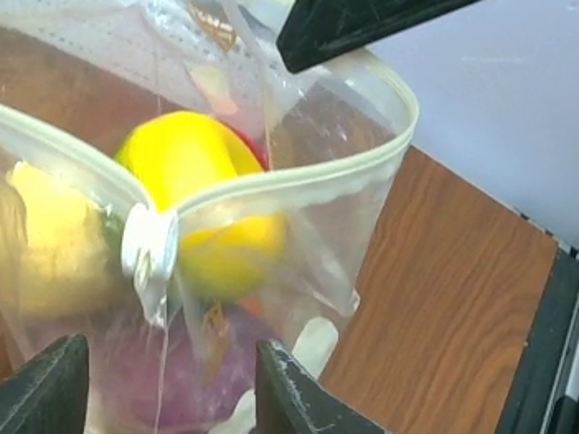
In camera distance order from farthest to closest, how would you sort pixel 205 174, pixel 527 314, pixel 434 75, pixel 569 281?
1. pixel 434 75
2. pixel 569 281
3. pixel 527 314
4. pixel 205 174

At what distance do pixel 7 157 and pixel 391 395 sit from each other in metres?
0.332

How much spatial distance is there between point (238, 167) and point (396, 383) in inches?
10.41

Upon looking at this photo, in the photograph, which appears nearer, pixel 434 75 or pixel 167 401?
pixel 167 401

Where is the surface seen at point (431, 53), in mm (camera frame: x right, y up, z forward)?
(146, 171, 708)

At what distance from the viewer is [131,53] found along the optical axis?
283 mm

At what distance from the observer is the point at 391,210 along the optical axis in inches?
23.23

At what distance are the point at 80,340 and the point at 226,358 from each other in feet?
0.226

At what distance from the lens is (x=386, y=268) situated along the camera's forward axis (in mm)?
529

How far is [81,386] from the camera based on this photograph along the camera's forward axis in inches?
4.45

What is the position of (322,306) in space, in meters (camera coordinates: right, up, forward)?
(0.011, -0.030, 0.218)

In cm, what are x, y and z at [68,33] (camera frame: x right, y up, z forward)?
(-9.6, 8.0, 27.3)

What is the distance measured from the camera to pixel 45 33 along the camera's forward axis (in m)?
0.268

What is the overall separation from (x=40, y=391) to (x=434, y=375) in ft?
1.305

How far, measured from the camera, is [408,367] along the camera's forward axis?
459mm

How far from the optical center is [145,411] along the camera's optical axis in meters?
0.196

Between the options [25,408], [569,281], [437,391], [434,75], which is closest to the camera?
[25,408]

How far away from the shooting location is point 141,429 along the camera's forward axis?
0.661 ft

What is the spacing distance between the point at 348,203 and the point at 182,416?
0.278 ft

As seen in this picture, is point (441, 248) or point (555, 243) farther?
point (555, 243)

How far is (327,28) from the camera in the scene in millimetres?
202

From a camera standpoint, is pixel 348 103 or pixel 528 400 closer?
pixel 348 103

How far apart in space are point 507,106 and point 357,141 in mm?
522
